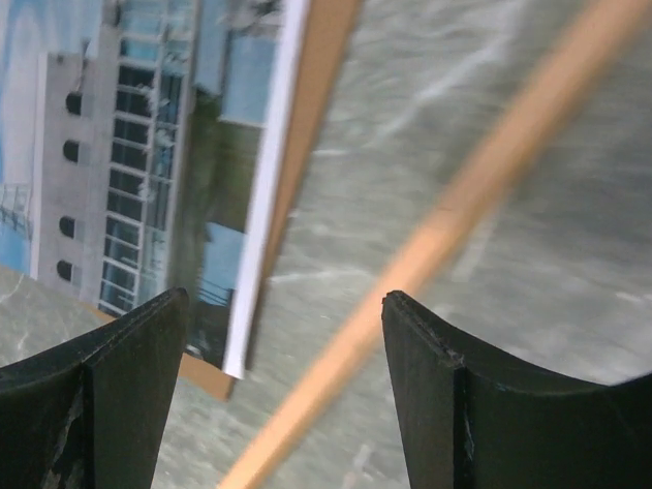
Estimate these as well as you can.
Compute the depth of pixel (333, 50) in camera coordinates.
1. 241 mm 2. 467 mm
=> 1.
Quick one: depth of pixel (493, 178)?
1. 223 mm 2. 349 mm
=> 1.
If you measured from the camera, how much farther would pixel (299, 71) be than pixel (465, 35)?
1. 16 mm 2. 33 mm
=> 2.
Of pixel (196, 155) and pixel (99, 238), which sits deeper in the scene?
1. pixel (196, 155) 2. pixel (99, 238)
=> 2.
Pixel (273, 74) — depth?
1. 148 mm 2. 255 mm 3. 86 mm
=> 2.
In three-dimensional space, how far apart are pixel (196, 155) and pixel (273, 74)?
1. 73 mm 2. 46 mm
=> 1.
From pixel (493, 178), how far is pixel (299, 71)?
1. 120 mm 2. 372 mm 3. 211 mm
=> 1.
